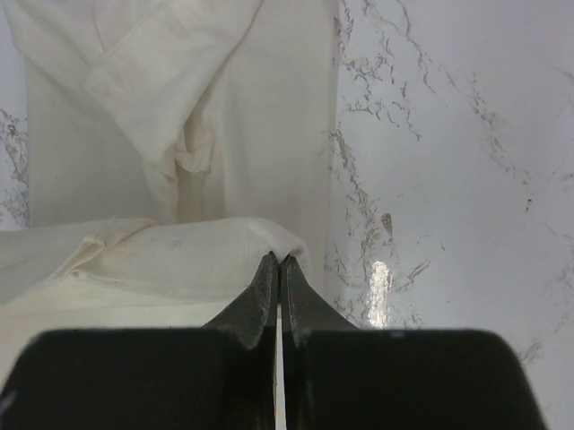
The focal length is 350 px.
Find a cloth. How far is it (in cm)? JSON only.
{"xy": [178, 111], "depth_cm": 22.9}
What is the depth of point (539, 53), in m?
0.229
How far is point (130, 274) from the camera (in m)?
0.193
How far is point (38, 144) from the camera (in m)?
0.273
